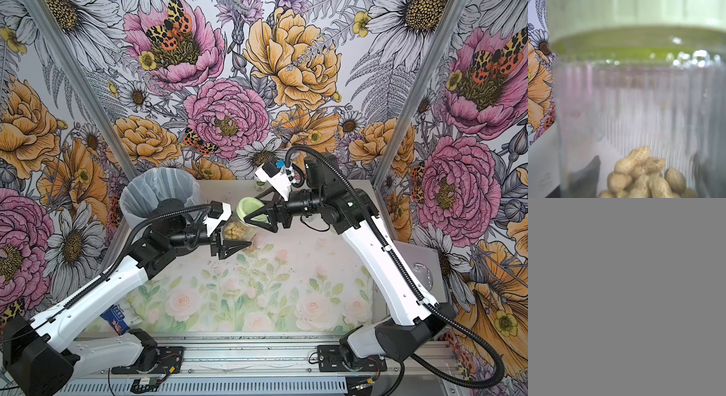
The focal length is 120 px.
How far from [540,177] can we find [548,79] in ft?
1.224

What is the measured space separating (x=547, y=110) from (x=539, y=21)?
36.6cm

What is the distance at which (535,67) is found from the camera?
1.855 feet

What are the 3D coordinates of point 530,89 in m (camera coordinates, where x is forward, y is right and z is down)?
(0.557, -0.384, -0.037)

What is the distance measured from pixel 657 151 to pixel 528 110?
602 millimetres

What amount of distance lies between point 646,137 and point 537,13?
676mm

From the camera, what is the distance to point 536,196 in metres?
0.414

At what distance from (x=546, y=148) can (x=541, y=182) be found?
0.426 ft

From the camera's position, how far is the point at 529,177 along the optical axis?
0.465 m

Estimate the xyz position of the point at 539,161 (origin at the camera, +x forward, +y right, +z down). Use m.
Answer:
(0.505, -0.310, 0.214)

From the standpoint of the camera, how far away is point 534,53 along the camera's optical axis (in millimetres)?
555

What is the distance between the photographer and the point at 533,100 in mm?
572

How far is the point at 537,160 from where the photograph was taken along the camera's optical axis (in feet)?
1.680

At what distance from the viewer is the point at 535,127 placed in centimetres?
59.3

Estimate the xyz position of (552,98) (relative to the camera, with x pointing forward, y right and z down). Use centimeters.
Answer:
(65.0, -35.1, -0.3)

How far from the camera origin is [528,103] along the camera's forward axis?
558 millimetres

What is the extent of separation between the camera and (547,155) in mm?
518
